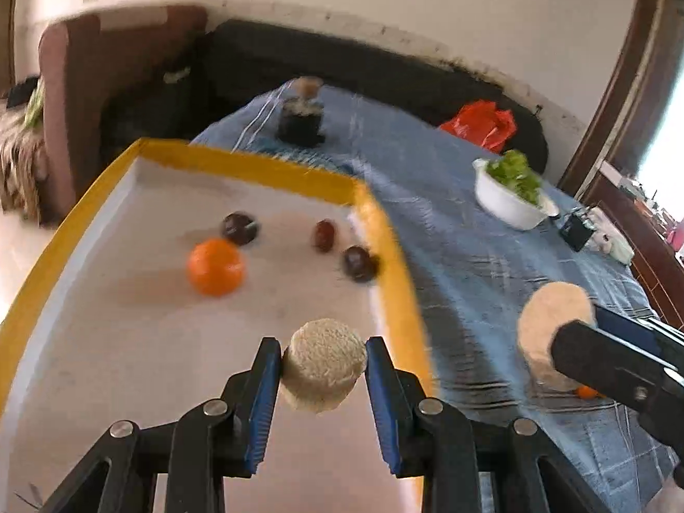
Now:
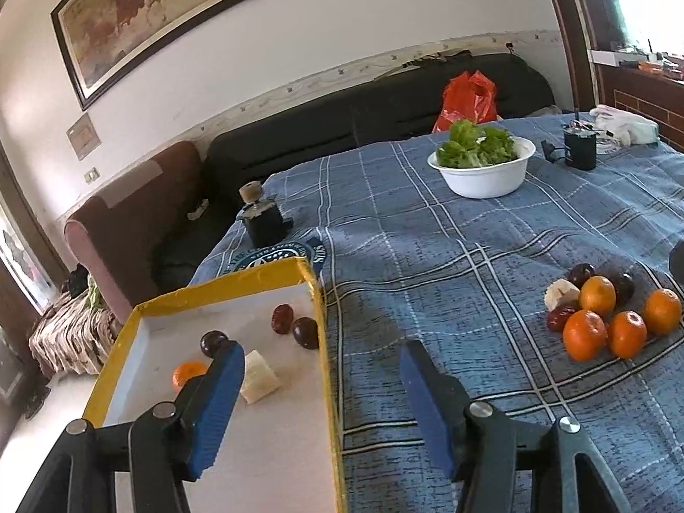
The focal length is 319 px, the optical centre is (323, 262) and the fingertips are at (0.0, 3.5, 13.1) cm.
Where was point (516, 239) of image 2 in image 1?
[524, 270]
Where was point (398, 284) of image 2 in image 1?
[437, 255]
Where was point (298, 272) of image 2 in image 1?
[350, 194]
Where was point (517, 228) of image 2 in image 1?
[526, 262]
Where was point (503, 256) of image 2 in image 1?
[518, 278]
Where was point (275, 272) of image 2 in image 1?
[319, 181]
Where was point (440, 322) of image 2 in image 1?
[470, 306]
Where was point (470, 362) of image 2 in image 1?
[496, 351]
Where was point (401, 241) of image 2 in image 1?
[437, 217]
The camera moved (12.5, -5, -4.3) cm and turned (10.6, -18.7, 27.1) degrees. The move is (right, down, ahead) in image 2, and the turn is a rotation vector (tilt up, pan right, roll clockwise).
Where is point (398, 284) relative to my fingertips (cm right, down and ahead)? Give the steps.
In image 1: (437, 255)
Lens distortion: small
With the camera's turn undone = (437, 255) rotated by (-10.6, 18.7, -27.1) degrees = (565, 228)
Shift in x = 565 - 398 = 167 px
Pixels from centre = 565 - 323 = 242 px
Depth = (focal length * move right - pixels from centre * move ahead) / shift = (319 * 12.5 - 242 * (-4.3)) / 167 = (3987.5 - (-1040.6)) / 167 = 5028.1 / 167 = 30.1 cm
Right of the camera: about 7.3 cm
Down from the camera: about 2.1 cm
From the fingertips = (right, down, depth) - fingertips = (7.3, 2.1, 30.1) - (0.0, 3.5, 13.1) = (7.3, -1.4, 17.0) cm
Would the fingertips close on that exact spot? no
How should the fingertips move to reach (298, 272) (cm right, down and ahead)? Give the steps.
In image 1: (350, 194)
Lens distortion: small
With the camera's turn undone = (350, 194) rotated by (-10.6, 18.7, -27.1) degrees = (433, 220)
Shift in x = 433 - 298 = 135 px
Pixels from centre = 433 - 323 = 110 px
Depth = (focal length * move right - pixels from centre * move ahead) / shift = (319 * 12.5 - 110 * (-4.3)) / 135 = (3987.5 - (-473)) / 135 = 4460.5 / 135 = 33.0 cm
Right of the camera = (x - centre x) * depth / focal length = (298 - 323) * 33.0 / 319 = -2.6 cm
Down from the camera = (y - centre y) * depth / focal length = (272 - 262) * 33.0 / 319 = 1.0 cm
From the fingertips = (right, down, depth) - fingertips = (-2.6, 1.0, 33.0) - (0.0, 3.5, 13.1) = (-2.6, -2.5, 19.9) cm
Would the fingertips close on that exact spot? no
